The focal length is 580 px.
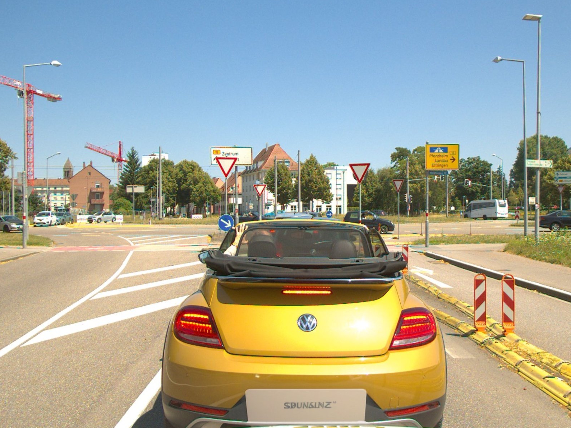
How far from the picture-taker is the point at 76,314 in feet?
30.0

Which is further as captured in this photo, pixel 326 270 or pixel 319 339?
pixel 326 270

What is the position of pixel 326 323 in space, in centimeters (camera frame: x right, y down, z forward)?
(23, 57, 317)

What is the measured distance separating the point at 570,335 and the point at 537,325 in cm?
71

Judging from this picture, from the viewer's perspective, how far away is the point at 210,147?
82.5ft

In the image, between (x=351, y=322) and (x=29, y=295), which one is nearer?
(x=351, y=322)

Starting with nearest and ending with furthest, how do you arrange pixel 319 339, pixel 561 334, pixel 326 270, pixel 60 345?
pixel 319 339, pixel 326 270, pixel 60 345, pixel 561 334

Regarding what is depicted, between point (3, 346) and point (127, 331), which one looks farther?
point (127, 331)

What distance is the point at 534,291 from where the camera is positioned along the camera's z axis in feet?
37.9

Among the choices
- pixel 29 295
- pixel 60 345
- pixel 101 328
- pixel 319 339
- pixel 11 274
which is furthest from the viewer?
pixel 11 274

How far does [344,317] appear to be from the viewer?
3308mm

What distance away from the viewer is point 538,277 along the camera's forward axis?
12793 millimetres

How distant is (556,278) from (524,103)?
22485mm

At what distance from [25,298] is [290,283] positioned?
9.24 m

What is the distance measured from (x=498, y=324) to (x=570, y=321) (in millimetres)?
1514

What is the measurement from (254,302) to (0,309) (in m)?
7.94

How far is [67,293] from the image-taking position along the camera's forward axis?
1154 cm

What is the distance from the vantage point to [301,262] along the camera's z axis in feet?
12.5

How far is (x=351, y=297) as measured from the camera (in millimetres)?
3454

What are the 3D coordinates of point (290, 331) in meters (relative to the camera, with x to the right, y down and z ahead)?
(0.03, 0.62, 3.24)

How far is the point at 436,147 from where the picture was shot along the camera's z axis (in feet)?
83.7

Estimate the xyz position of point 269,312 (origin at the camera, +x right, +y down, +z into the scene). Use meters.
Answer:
(-0.09, 0.54, 3.35)

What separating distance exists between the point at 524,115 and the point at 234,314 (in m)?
32.6
